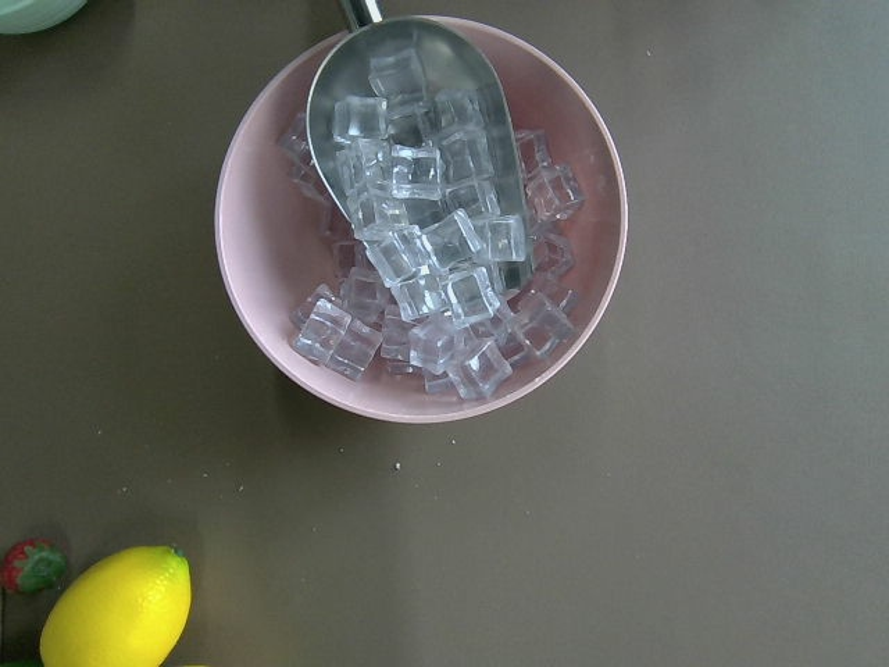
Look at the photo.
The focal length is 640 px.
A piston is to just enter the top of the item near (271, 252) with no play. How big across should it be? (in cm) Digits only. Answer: 19.0
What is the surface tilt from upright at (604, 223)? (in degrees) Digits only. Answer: 10
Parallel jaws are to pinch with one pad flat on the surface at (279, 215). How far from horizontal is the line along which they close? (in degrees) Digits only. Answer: 18
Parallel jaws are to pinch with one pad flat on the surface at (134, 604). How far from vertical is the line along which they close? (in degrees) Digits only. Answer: 34
